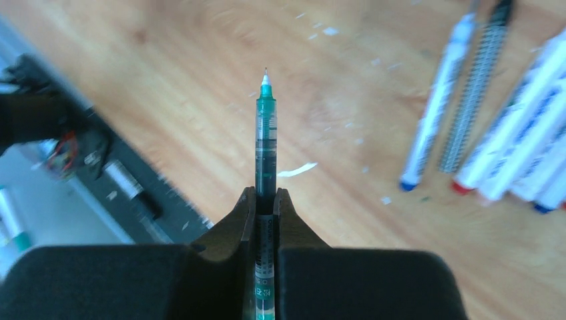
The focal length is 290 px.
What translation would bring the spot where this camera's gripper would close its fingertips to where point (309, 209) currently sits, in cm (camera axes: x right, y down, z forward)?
(3.0, 2.2, 8.8)

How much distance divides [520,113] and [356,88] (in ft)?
0.30

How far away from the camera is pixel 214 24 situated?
24.2 cm

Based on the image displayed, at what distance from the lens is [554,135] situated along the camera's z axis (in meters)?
0.15

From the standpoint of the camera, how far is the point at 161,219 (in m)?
0.33

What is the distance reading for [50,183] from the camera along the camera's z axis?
436mm

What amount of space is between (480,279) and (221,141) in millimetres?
224

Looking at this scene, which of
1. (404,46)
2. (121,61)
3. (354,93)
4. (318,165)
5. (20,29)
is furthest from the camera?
(20,29)

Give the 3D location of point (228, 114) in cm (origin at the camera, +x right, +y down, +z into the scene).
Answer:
(-4.6, -3.9, 25.5)

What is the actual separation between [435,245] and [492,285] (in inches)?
1.58

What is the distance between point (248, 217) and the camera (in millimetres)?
103

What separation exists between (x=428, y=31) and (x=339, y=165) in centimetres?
10.3

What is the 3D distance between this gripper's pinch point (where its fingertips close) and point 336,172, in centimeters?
8.6

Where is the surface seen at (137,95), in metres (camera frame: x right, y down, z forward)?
(-0.153, -0.067, 0.306)

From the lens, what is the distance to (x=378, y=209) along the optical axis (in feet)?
0.69

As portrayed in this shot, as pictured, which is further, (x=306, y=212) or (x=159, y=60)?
(x=159, y=60)

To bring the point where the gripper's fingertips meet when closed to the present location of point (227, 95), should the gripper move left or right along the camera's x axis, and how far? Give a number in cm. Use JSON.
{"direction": "left", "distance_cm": 4.0}

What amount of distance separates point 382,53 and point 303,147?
0.286ft

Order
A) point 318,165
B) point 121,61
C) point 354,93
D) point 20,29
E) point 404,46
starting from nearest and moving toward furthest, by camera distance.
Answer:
point 404,46 < point 354,93 < point 318,165 < point 121,61 < point 20,29

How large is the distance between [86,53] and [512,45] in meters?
0.40

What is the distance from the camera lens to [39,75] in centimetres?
37.9

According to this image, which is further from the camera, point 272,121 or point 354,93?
point 354,93

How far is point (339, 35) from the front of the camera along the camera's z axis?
0.646 ft

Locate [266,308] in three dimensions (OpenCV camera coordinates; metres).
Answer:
(-0.006, 0.062, 0.118)

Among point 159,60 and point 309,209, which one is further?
point 159,60

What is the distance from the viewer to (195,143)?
0.28m

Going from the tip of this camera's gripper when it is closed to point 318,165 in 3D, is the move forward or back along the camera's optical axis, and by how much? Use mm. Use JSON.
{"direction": "forward", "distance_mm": 76}
